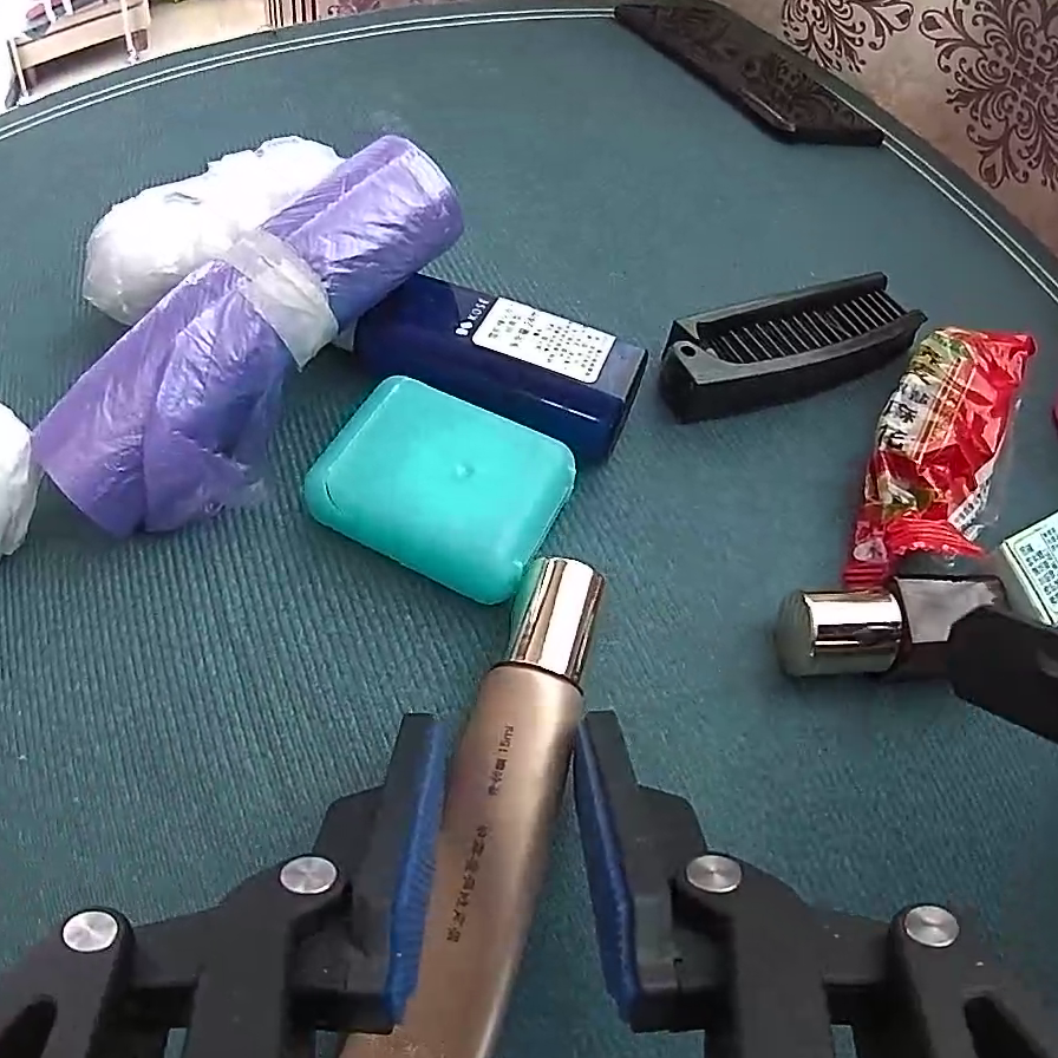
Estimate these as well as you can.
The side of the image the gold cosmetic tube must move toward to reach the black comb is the right.
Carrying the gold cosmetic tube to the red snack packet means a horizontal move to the right in the frame.
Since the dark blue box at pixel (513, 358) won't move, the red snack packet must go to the left in the image to meet it.
